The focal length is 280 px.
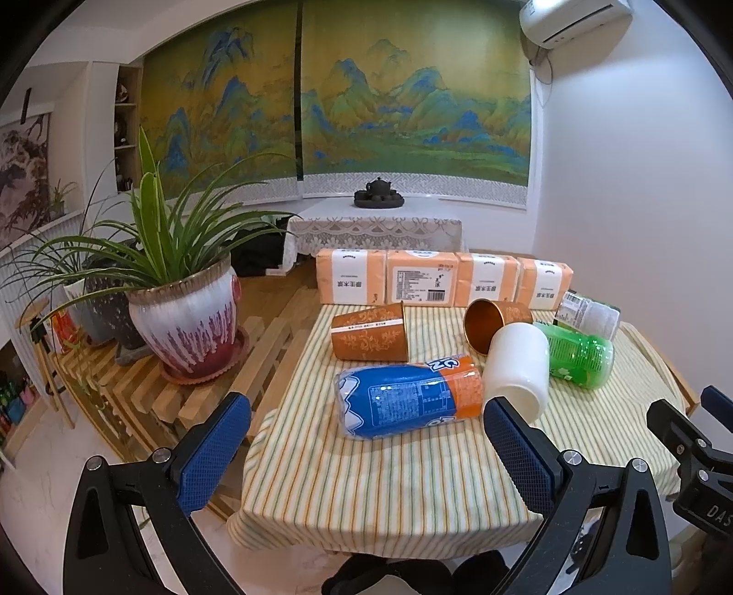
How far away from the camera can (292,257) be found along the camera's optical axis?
45.56 inches

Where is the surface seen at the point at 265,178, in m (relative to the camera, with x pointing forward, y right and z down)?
(1.624, -0.677, -0.879)

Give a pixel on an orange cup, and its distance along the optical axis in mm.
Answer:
(370, 331), 310 mm

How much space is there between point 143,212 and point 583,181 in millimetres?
1662

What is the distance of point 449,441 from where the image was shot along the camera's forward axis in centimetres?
23.9

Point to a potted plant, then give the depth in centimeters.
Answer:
(183,321), 26.3 centimeters

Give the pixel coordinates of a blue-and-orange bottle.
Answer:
[408, 394]

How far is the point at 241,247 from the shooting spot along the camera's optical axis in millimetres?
1346

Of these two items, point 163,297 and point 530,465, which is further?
point 163,297

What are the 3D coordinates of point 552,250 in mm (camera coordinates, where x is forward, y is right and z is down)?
(1444, 1137, -382)

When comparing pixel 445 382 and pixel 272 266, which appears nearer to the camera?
pixel 445 382

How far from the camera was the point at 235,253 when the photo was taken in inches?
53.78

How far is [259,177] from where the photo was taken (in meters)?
1.623

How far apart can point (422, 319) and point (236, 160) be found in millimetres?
1821

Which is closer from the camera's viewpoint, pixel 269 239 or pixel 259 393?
pixel 259 393

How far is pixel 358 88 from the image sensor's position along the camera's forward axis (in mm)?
1311

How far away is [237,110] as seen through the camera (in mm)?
1373

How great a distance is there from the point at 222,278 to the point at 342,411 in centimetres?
21.2

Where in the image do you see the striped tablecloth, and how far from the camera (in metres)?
(390,494), 0.194 metres

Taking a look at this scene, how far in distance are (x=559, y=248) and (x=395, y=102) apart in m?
1.305

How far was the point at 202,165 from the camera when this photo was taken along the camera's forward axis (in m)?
1.572
